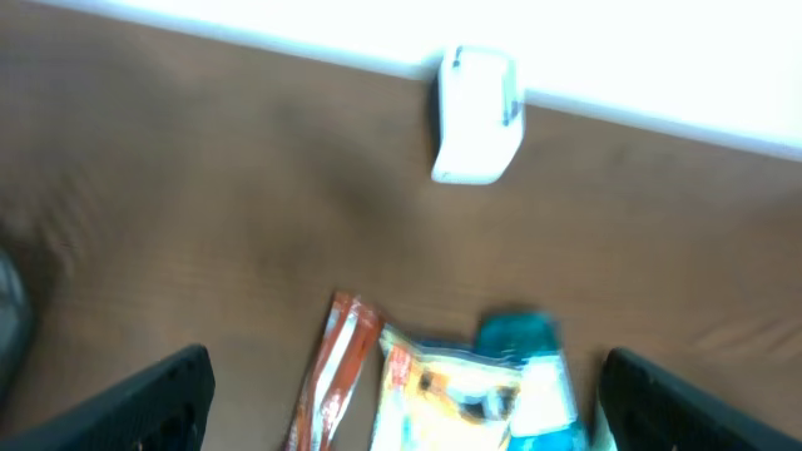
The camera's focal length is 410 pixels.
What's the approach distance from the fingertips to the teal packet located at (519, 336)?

225 millimeters

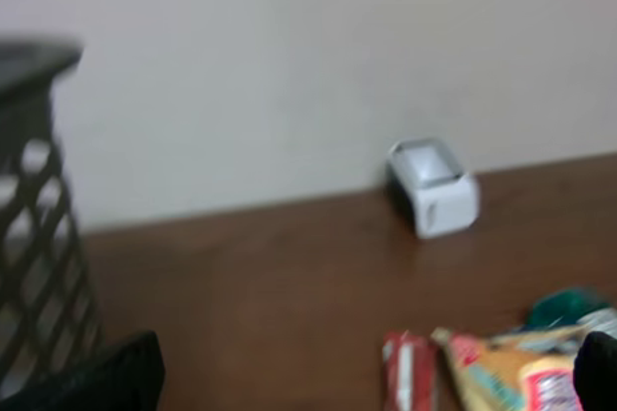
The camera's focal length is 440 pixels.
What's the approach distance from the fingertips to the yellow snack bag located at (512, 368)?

155 millimeters

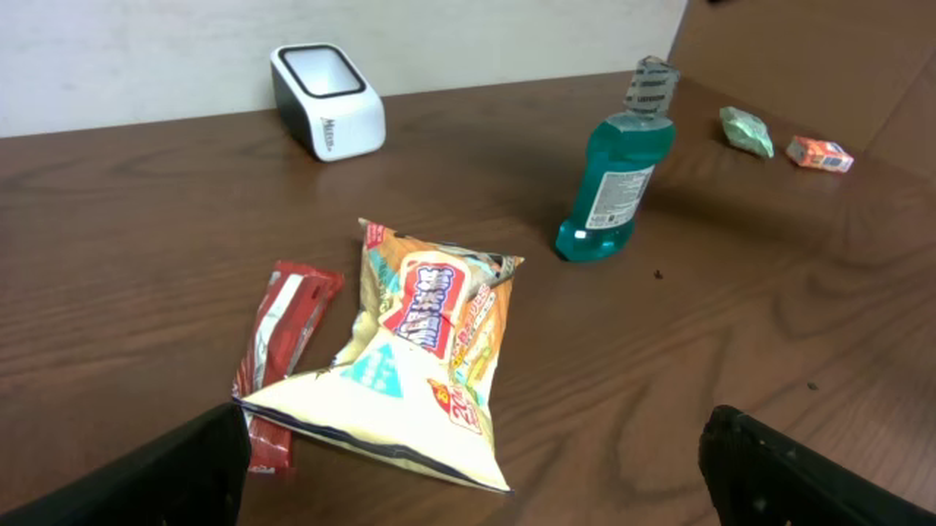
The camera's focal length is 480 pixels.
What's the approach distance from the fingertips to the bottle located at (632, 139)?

294 millimeters

